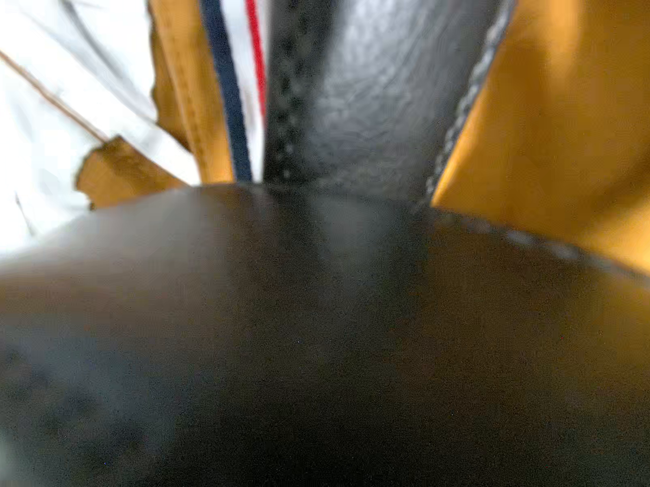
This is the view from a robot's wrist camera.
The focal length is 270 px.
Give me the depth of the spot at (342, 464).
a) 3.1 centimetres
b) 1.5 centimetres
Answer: a
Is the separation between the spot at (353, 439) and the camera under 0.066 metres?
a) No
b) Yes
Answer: b
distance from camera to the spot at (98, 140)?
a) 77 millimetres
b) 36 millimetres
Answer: a
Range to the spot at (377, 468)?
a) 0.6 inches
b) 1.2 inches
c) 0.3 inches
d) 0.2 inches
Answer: b
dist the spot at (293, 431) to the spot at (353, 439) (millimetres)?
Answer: 7 millimetres
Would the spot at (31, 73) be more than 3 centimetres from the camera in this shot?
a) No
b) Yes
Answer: b
